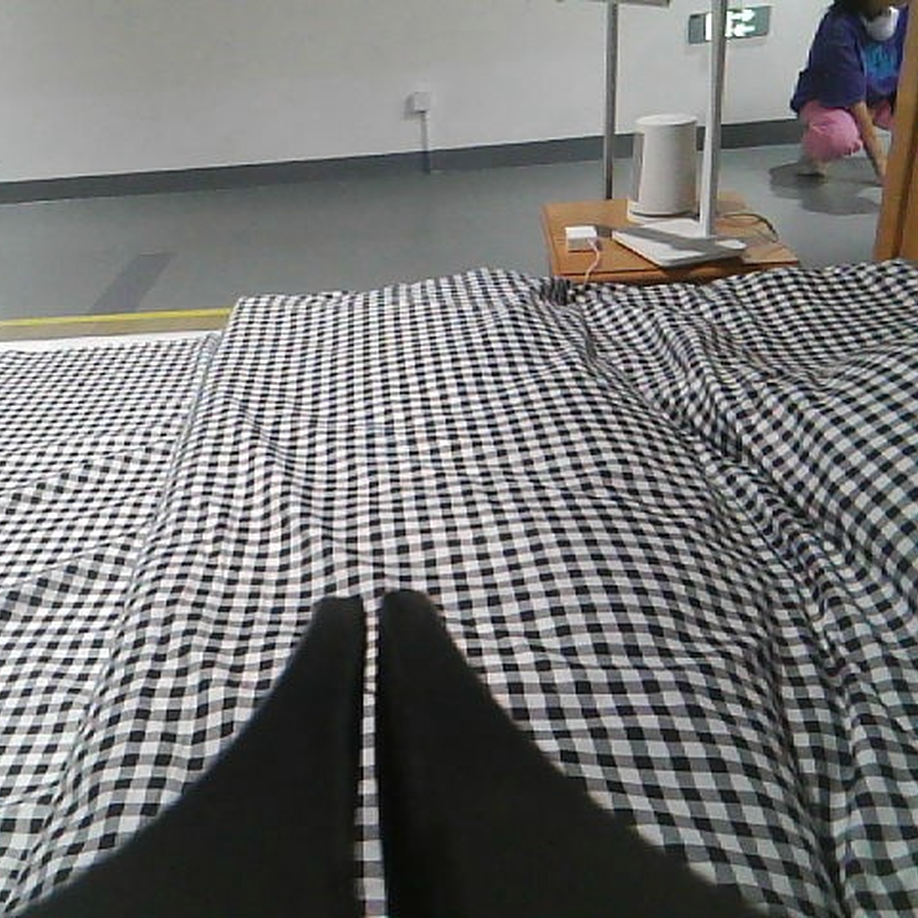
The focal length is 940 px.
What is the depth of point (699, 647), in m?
0.645
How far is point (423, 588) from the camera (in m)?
0.729
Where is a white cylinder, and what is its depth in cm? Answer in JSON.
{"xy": [664, 142], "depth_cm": 179.8}
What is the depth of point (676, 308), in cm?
134.3
